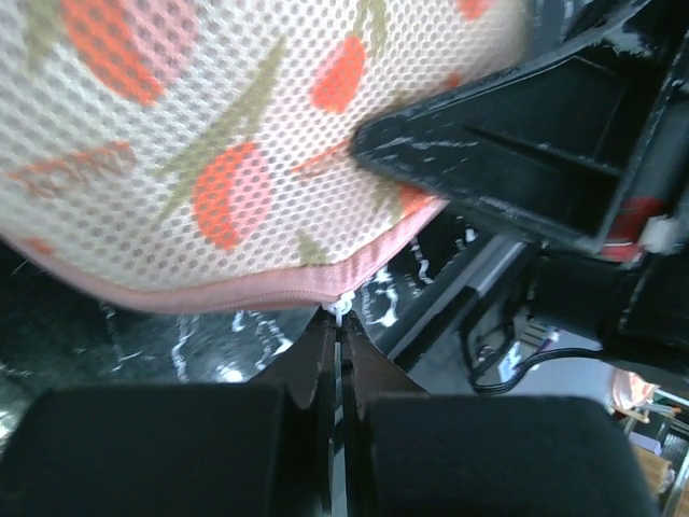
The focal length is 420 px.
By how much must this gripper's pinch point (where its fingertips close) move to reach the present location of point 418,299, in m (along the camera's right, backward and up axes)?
(0.046, -0.108, -0.004)

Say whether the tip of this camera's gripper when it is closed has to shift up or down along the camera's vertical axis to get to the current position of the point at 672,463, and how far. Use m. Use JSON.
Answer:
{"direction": "down", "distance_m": 1.293}

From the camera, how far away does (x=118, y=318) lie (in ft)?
0.457

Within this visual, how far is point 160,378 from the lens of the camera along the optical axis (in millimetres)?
155

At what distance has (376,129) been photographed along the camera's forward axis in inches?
5.06

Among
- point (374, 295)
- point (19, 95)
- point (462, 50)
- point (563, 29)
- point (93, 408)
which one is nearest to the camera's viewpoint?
point (93, 408)

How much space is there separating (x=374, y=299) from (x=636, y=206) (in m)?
0.132

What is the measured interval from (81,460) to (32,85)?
0.288 ft

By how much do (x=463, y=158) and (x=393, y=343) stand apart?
0.489 feet

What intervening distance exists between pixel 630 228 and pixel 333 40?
0.102m

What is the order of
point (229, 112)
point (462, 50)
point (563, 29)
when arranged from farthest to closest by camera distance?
point (563, 29)
point (462, 50)
point (229, 112)

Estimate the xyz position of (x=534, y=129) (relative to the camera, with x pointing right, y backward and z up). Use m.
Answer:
(0.059, -0.130, 0.042)

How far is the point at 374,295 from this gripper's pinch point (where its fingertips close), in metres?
0.079

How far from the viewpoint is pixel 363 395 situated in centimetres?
7.4

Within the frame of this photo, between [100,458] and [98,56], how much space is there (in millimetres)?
90

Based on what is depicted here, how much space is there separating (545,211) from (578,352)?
0.703 ft

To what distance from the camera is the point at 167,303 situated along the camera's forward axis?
0.121 metres

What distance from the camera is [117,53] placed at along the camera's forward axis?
0.090m

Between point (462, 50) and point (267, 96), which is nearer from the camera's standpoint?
point (267, 96)

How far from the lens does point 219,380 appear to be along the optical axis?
6.83 inches

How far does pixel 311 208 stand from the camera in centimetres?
13.1

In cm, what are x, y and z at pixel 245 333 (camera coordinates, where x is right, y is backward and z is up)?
(-4.2, -17.6, -3.0)

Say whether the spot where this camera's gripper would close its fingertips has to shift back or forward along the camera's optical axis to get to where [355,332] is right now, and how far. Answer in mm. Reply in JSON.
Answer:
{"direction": "back", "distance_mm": 33}

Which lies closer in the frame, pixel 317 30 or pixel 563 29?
pixel 317 30

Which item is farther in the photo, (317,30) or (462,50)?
(462,50)

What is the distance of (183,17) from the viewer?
93 mm

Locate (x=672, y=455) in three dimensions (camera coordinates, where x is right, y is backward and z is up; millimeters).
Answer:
(2137, -2721, -1261)
